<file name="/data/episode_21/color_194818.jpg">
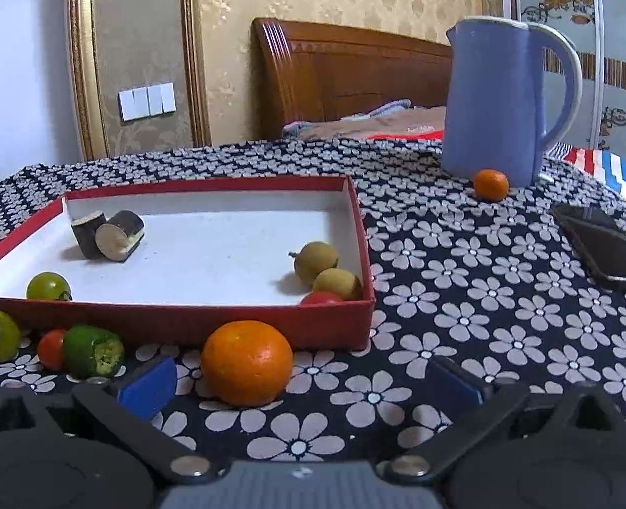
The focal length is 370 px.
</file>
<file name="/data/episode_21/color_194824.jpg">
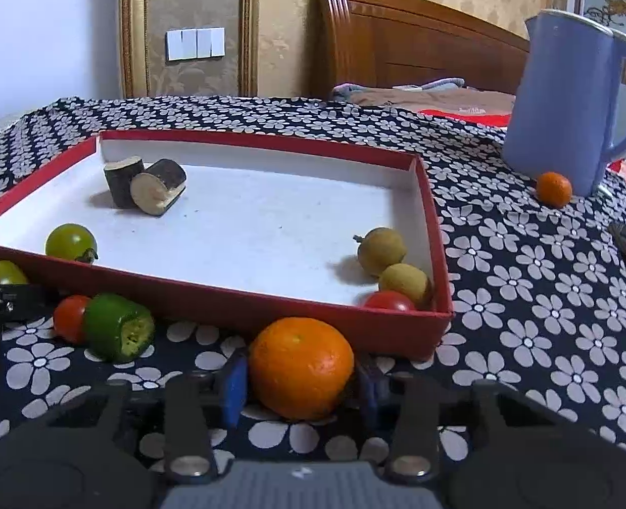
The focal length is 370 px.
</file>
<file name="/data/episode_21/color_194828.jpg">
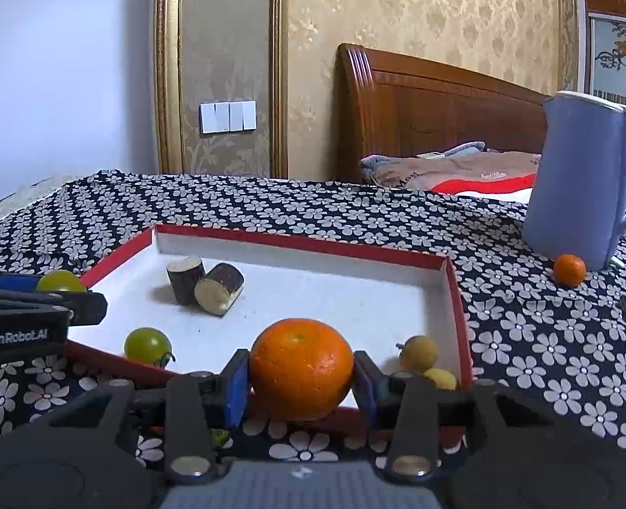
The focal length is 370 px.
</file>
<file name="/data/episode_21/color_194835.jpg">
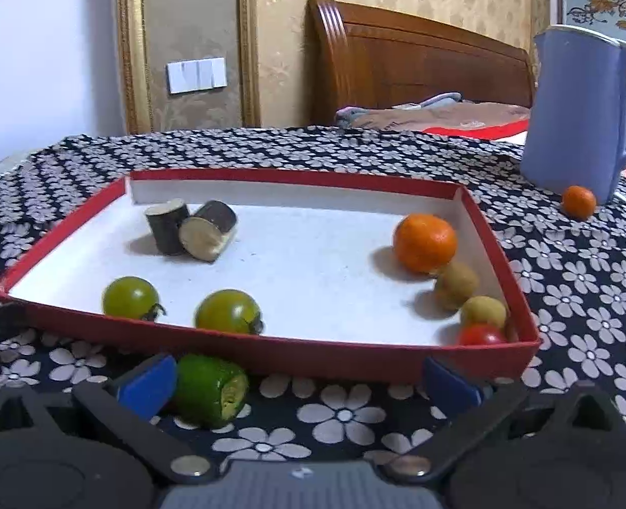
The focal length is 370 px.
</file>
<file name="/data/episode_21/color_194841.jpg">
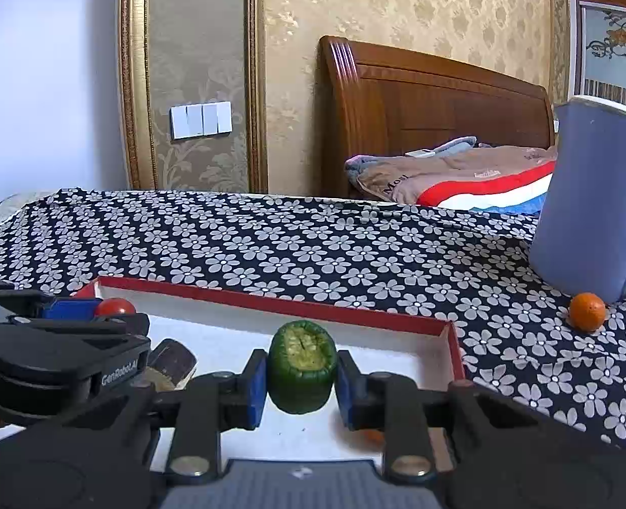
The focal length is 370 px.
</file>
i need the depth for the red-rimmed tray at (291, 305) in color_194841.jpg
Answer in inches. It's 11.6 inches away.
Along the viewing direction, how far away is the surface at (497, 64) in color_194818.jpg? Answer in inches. Roughly 16.0 inches.
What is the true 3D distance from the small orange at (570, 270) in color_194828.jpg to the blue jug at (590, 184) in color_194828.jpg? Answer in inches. Approximately 5.2 inches.
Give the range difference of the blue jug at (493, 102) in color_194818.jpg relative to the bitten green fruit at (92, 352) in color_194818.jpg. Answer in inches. About 10.2 inches.
